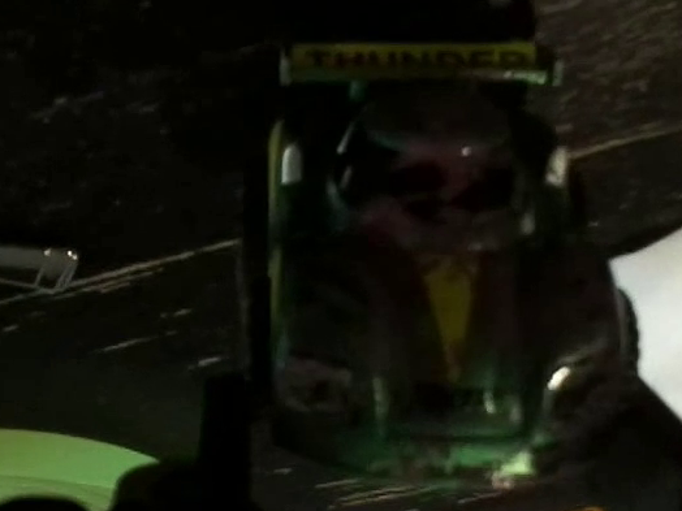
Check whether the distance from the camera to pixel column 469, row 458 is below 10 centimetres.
no
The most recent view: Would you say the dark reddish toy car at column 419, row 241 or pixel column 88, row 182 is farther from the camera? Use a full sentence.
From the camera's viewpoint, the farther of the dark reddish toy car at column 419, row 241 and pixel column 88, row 182 is pixel column 88, row 182.
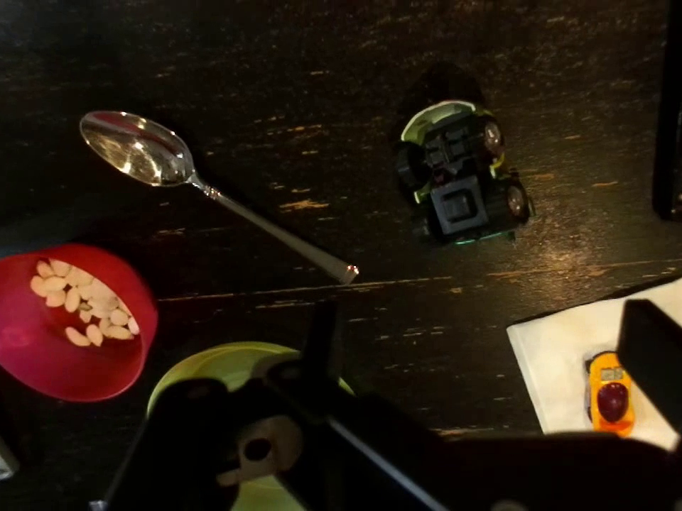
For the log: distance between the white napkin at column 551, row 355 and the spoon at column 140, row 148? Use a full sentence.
A string stretched from the white napkin at column 551, row 355 to the spoon at column 140, row 148 would measure 31.4 centimetres.
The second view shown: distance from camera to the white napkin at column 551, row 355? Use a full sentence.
The white napkin at column 551, row 355 lies at roughly 37.0 centimetres from the camera.
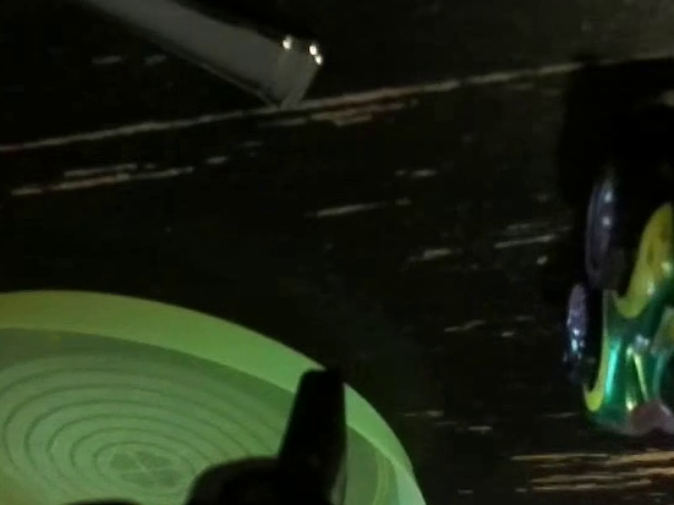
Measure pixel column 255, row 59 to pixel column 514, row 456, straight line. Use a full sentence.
A straight line from pixel column 255, row 59 to pixel column 514, row 456 would be 15.4 centimetres long.
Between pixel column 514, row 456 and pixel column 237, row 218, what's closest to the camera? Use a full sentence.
In the depth comparison of pixel column 514, row 456 and pixel column 237, row 218, the closer one is pixel column 237, row 218.
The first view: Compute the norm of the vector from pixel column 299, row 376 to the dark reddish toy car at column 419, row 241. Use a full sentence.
The dark reddish toy car at column 419, row 241 lies at a distance from pixel column 299, row 376 of about 2.5 centimetres.
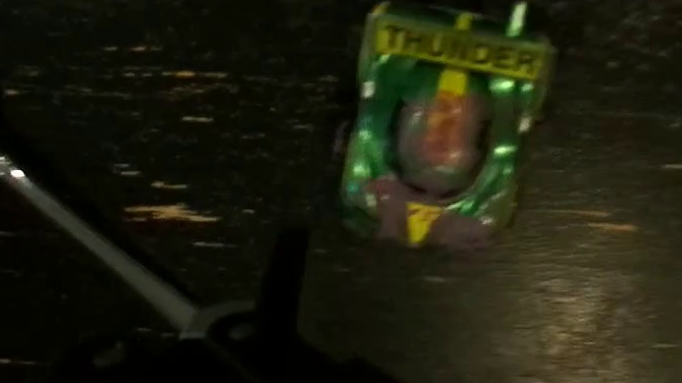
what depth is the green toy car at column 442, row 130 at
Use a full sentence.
Looking through the camera, the green toy car at column 442, row 130 is about 21.2 centimetres away.
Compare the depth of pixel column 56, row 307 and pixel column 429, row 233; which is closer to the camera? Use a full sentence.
From the camera's viewpoint, the closer of pixel column 56, row 307 and pixel column 429, row 233 is pixel column 429, row 233.
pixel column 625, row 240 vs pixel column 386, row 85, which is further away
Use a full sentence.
Between pixel column 625, row 240 and pixel column 386, row 85, the one lying at greater depth is pixel column 625, row 240.
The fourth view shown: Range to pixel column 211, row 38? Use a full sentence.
The z-distance from the camera to pixel column 211, row 38 is 25.4 centimetres.
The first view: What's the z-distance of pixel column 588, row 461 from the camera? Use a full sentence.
From where the picture was taken, pixel column 588, row 461 is about 14.2 centimetres away.
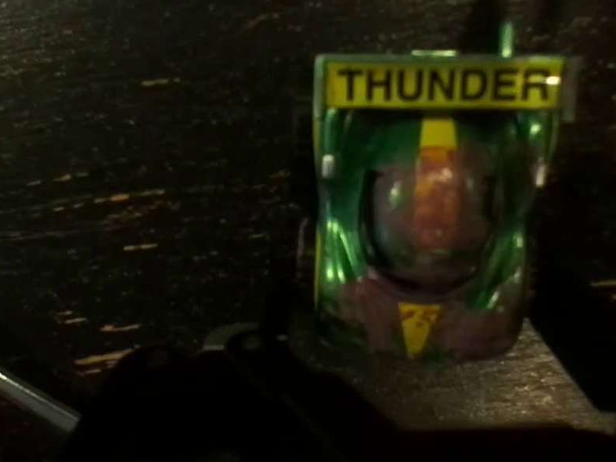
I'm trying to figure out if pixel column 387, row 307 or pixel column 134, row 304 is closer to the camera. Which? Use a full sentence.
Pixel column 387, row 307 and pixel column 134, row 304 differ in depth, and the closer of them is pixel column 387, row 307.
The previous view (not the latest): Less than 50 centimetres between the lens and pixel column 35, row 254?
yes
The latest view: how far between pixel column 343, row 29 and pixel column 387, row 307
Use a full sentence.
From pixel column 343, row 29 to pixel column 387, row 307 it is 7.8 centimetres.
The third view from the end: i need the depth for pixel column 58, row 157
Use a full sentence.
Pixel column 58, row 157 has a depth from the camera of 20.7 centimetres.
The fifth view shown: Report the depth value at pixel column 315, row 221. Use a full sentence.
The depth of pixel column 315, row 221 is 16.7 centimetres.
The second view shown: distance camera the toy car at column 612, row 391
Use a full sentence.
The distance between the lens and the toy car at column 612, row 391 is 35.9 centimetres.
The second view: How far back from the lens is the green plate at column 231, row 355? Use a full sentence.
The green plate at column 231, row 355 appears at a camera distance of 40.9 centimetres.
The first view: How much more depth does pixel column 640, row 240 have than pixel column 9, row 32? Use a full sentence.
From the viewpoint, pixel column 640, row 240 is farther than pixel column 9, row 32 by approximately 7.0 centimetres.
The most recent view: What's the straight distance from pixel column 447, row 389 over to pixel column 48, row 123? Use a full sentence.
A string stretched from pixel column 447, row 389 to pixel column 48, row 123 would measure 14.3 centimetres.
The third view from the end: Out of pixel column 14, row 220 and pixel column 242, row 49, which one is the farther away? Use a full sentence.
Depth comparison of pixel column 14, row 220 and pixel column 242, row 49: the farther is pixel column 14, row 220.
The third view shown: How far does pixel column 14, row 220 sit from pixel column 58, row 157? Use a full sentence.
Measured point to point, pixel column 58, row 157 and pixel column 14, row 220 are 2.6 centimetres apart.
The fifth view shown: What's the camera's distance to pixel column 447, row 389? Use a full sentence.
Pixel column 447, row 389 sits 17.1 centimetres from the camera.
